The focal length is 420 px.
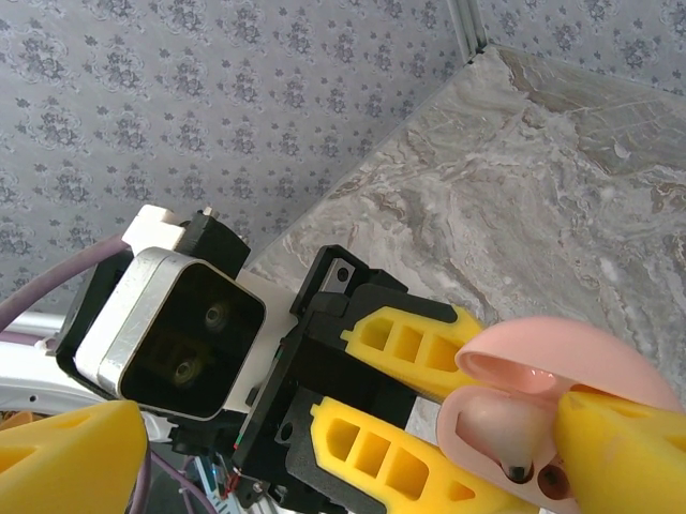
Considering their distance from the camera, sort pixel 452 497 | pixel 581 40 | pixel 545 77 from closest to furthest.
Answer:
1. pixel 452 497
2. pixel 581 40
3. pixel 545 77

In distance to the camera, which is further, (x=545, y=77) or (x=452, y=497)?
(x=545, y=77)

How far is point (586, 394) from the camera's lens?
87mm

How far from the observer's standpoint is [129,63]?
55.8 centimetres

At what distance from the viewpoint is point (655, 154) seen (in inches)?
21.07

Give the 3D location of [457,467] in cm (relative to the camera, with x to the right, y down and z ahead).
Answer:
(2.9, 5.4, 10.7)

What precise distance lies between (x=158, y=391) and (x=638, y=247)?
549mm

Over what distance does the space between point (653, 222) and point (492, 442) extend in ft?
1.730

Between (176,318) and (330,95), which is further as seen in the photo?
(330,95)

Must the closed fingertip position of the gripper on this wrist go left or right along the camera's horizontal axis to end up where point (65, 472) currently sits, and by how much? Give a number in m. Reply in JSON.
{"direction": "left", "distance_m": 0.048}

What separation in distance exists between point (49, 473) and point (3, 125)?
0.631 meters

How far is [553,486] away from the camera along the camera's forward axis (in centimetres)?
9.3

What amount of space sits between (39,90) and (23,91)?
0.017 meters

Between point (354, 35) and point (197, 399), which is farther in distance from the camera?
point (354, 35)

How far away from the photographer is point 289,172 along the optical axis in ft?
2.588

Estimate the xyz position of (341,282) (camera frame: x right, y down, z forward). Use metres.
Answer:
(-0.001, 0.010, 0.176)

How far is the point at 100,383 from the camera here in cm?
10.8

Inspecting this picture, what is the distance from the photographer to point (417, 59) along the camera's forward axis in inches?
31.48

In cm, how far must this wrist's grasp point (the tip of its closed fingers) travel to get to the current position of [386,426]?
3.3

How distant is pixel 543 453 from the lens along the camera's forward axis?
9.3cm

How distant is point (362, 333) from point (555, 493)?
69 millimetres

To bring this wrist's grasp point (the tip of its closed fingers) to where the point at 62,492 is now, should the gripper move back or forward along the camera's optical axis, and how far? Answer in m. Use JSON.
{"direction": "back", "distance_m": 0.025}

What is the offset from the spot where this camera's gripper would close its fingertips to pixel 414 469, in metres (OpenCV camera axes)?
(0.018, 0.024, 0.022)

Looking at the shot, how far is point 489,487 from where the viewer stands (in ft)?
0.333

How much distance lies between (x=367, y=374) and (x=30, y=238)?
2.151 feet

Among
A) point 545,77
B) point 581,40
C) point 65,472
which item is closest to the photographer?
point 65,472

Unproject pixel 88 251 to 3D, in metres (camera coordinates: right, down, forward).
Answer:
(-0.098, -0.002, 0.159)
